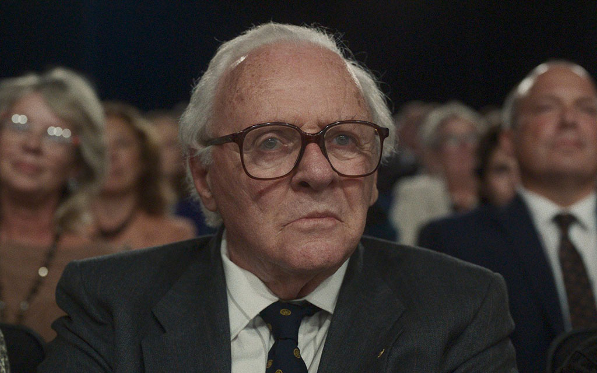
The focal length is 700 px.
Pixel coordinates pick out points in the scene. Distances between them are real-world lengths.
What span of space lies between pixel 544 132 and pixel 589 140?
168mm

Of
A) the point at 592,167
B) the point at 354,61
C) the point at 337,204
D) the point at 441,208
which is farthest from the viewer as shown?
the point at 441,208

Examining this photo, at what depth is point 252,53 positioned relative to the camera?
1.59 m

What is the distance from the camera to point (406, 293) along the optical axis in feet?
5.40

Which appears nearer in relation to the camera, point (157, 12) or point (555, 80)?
point (555, 80)

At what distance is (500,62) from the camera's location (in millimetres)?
7500

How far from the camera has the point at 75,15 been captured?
6.78m

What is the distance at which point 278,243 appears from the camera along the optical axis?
1491 mm

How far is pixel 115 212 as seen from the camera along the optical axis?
157 inches

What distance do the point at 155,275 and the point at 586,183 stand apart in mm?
1807

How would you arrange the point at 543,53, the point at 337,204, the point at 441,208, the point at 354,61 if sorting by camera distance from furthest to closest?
the point at 543,53, the point at 441,208, the point at 354,61, the point at 337,204

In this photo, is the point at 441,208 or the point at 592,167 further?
the point at 441,208

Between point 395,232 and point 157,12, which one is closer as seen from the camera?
point 395,232

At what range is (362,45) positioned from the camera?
26.1ft

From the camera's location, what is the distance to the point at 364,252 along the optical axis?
179cm

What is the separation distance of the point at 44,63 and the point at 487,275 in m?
5.23

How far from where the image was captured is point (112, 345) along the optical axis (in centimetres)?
158

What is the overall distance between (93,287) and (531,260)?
156 centimetres

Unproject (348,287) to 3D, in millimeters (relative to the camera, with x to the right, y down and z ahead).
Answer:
(119, 238, 1644)

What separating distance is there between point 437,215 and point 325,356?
3123 millimetres

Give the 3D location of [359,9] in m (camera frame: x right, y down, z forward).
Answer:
(0.67, -1.95, 7.66)

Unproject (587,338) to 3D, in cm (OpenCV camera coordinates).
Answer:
(69, 37, 167)

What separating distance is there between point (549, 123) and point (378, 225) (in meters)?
0.79
